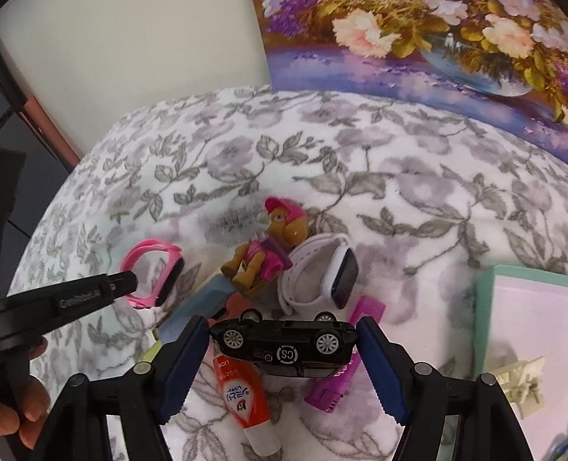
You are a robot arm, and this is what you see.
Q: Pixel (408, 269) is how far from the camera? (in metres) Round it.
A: approx. 0.17 metres
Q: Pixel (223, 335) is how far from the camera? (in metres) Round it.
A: approx. 0.11 metres
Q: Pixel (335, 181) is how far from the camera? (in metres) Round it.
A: approx. 0.21 metres
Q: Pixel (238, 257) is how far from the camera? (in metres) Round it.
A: approx. 0.16 metres
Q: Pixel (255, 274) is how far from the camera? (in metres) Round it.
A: approx. 0.14 metres
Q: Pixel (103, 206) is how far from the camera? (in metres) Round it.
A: approx. 0.31 metres
